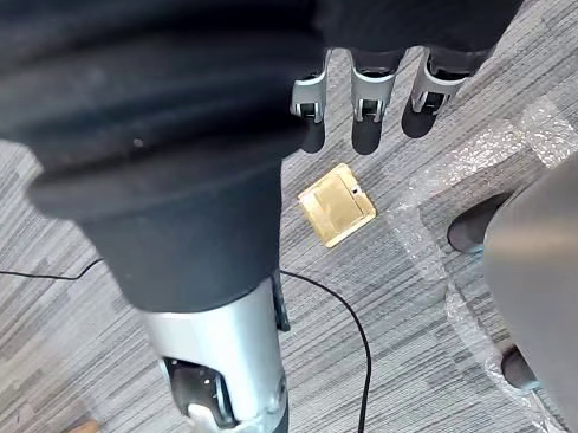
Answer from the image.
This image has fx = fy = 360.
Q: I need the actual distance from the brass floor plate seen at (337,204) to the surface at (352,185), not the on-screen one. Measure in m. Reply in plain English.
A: Between the brass floor plate seen at (337,204) and the surface at (352,185), the distance is 0.043 m.
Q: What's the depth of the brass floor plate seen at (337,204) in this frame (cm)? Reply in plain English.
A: From where the picture was taken, the brass floor plate seen at (337,204) is about 63.8 cm away.
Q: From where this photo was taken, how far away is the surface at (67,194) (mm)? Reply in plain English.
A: The distance between the lens and the surface at (67,194) is 50 mm.
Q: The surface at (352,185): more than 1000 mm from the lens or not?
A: no
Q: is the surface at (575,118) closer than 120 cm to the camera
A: yes
